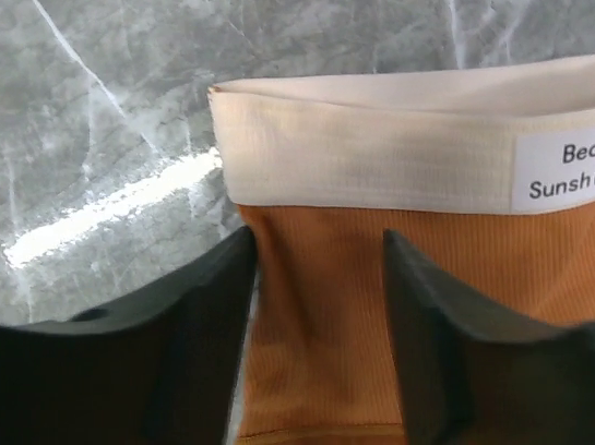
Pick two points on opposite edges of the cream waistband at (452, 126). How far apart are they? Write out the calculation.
True span ≈ 5.0 cm
Edge pixels: (448, 71), (460, 211)
Span in the image = √((460 - 448)² + (211 - 71)²) = 141 px
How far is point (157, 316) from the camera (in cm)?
7.2
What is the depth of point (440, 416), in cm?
6.8
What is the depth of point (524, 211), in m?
0.15
